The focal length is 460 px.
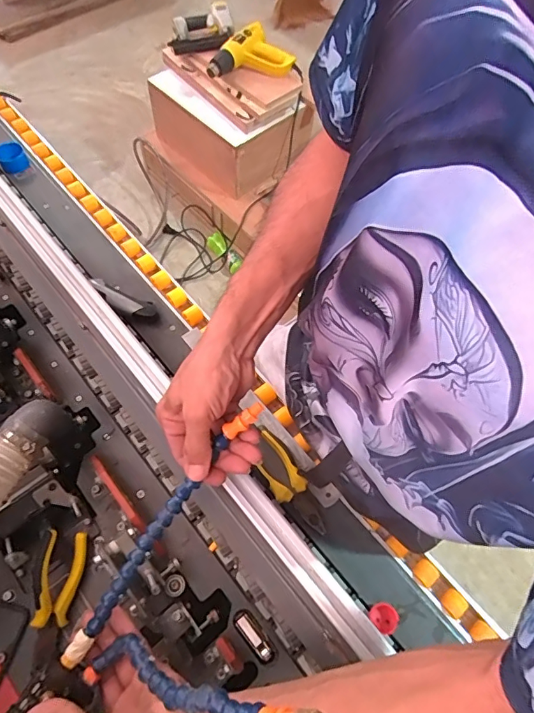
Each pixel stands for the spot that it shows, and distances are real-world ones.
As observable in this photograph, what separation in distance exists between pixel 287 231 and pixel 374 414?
188mm

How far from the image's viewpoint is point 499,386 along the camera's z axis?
0.756 feet

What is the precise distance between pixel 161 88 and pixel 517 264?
1616 millimetres

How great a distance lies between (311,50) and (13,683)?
2.672 m

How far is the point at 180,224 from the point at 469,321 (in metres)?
1.666

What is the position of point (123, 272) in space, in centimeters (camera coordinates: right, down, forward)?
(-24.1, -14.1, 76.6)

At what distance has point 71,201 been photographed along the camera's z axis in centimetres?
82.9

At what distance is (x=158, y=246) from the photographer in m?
1.725

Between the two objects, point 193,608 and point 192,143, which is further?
point 192,143

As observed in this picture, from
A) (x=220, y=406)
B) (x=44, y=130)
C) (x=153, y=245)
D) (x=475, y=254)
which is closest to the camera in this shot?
(x=475, y=254)

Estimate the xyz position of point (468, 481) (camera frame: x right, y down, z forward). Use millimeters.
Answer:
(128, 80, 289)

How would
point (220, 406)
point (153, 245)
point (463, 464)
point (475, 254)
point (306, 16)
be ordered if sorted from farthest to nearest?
point (306, 16) → point (153, 245) → point (220, 406) → point (463, 464) → point (475, 254)

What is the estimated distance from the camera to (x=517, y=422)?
0.232 m

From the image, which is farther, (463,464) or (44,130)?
(44,130)

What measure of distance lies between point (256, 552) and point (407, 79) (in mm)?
424

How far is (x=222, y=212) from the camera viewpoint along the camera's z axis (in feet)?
5.361

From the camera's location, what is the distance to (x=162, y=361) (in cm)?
69.7

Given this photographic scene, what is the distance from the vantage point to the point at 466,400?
0.256 metres

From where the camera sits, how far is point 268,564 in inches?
18.16

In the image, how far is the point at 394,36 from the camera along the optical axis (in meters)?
0.246

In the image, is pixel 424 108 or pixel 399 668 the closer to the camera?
pixel 424 108

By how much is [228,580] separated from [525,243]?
1.671 ft

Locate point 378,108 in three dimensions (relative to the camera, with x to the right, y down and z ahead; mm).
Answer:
(65, -143, 263)
